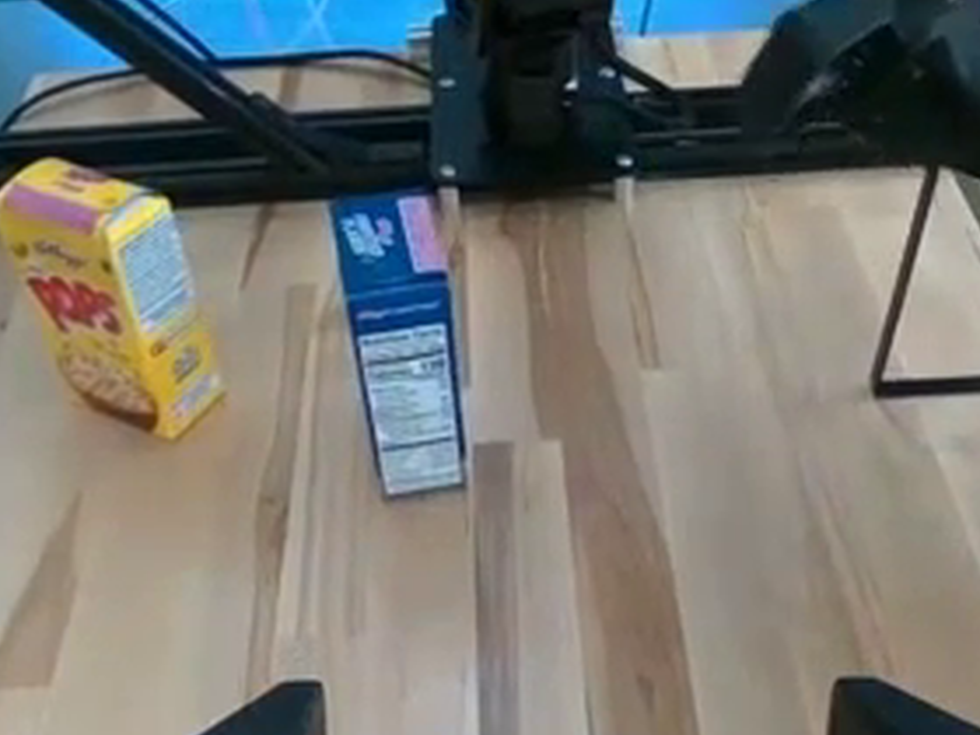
Operator: relative to the yellow cereal box located at (x=85, y=229), is the blue cereal box located at (x=397, y=281) left or right in the picture?
Robot: right
Operator: Is the blue cereal box located at (x=397, y=281) narrow enough for the robot's fingers, which open to 2 cm? Write 1 for yes and 0 for no.
Robot: 0
